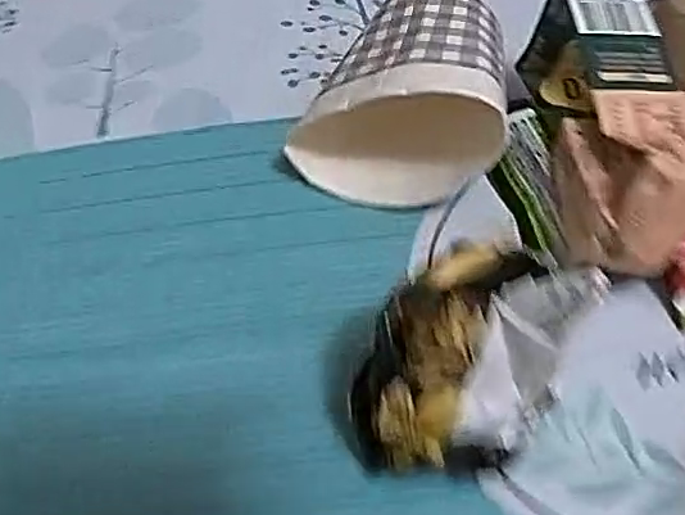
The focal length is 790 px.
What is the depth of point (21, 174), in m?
0.305
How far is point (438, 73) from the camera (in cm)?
25.7
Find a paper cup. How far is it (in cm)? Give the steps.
Location: (405, 120)
Endpoints: (354, 200), (490, 10)
Size in pixels = sqrt((490 - 354)^2 + (200 - 10)^2) = 234 px
Real size: about 9.0 cm
Depth = focal length * real size / size in pixels = 790 * 9.0 / 234 = 30.4 cm
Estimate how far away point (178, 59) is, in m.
0.344
